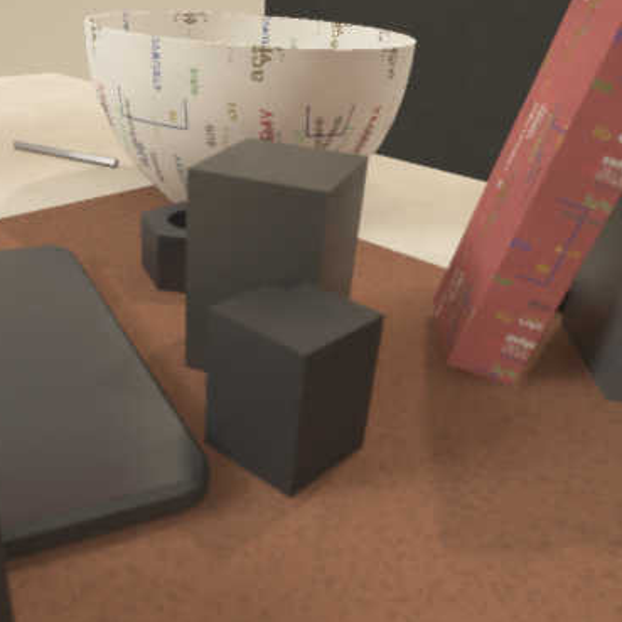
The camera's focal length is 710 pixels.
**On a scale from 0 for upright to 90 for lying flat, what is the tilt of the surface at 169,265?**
0 degrees

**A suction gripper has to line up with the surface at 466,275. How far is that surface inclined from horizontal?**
77 degrees

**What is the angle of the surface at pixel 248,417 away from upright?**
0 degrees

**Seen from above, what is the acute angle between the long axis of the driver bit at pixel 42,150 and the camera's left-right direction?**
20 degrees

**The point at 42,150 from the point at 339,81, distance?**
19.6 cm

